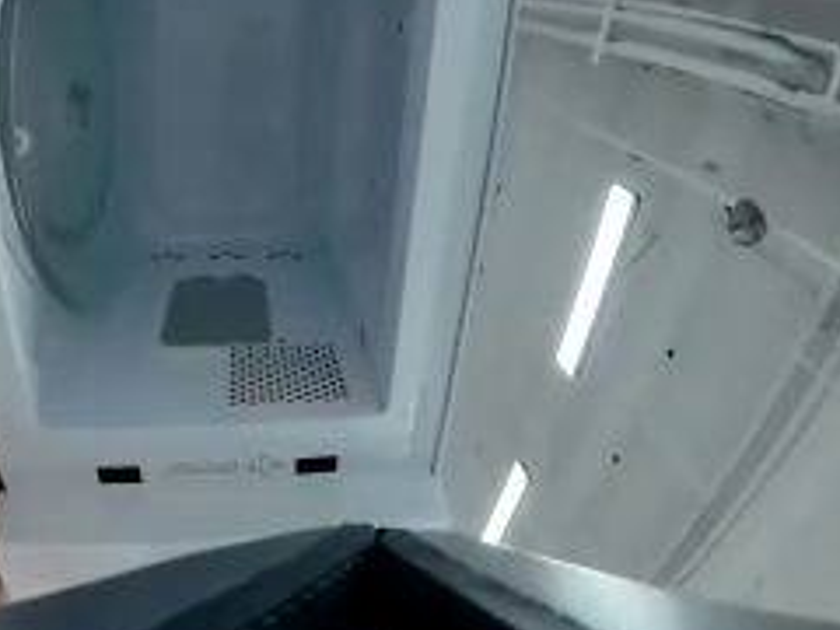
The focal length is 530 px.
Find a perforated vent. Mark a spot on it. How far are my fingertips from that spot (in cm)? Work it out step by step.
Where the fingertips would meet: at (408, 527), depth ≈ 11.0 cm
Perforated vent: at (271, 376), depth ≈ 29.0 cm
Ahead = object depth - fingertip depth = 29.0 - 11.0 = 18.0 cm
Right of the fingertips ≈ -6.4 cm
Down from the fingertips ≈ -0.2 cm
Total distance = √(ahead² + right² + down²) = √(18.0² + (-6.4)² + (-0.2)²) = 19.1 cm
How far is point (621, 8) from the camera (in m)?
2.402
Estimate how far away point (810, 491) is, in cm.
203.2
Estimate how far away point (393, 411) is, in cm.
26.3
